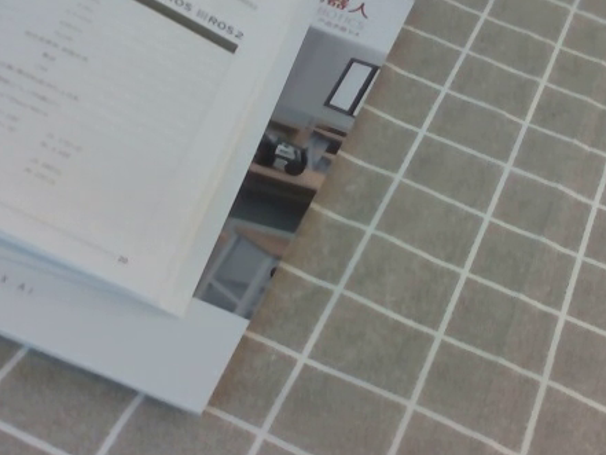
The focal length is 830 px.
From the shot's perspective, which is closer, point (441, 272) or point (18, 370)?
point (18, 370)

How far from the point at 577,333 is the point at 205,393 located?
0.558 feet

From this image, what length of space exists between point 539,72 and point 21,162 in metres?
0.30

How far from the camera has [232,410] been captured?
0.32m

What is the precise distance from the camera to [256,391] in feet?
1.06

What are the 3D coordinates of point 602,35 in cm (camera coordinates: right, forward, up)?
(18.4, 51.4, 11.8)

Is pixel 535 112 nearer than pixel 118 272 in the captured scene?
No

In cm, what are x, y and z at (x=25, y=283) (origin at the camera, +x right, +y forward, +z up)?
(-10.6, 32.4, -2.2)

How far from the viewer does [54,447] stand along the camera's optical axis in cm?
29.6

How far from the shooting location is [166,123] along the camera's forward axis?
0.36 meters

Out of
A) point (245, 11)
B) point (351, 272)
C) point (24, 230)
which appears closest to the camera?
point (24, 230)

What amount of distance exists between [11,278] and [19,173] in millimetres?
40

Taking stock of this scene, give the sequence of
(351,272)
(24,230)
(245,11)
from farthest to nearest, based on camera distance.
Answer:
(245,11), (351,272), (24,230)

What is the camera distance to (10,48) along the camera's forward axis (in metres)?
0.35

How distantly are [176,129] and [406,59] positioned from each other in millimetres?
160

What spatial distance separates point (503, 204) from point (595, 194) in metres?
0.05

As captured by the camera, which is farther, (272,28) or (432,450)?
(272,28)

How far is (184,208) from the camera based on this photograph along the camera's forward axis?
34.5 cm

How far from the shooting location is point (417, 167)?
0.42 m

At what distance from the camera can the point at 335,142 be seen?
15.89 inches

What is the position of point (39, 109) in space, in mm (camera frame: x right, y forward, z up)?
(-105, 342, 47)

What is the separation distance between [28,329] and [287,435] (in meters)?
0.10

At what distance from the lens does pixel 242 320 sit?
33.1 cm
